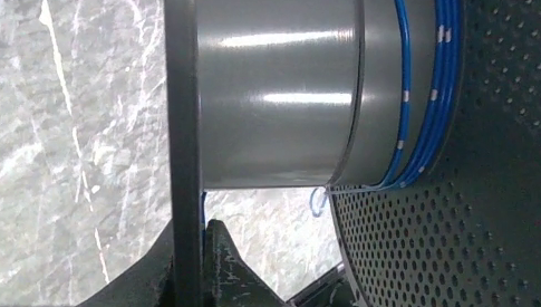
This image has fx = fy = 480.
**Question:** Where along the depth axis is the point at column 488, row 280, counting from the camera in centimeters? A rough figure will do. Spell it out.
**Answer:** Twelve centimetres.

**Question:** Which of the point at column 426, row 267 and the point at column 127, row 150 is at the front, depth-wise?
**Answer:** The point at column 426, row 267.

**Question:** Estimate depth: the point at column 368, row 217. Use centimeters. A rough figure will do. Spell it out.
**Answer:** Eighteen centimetres.

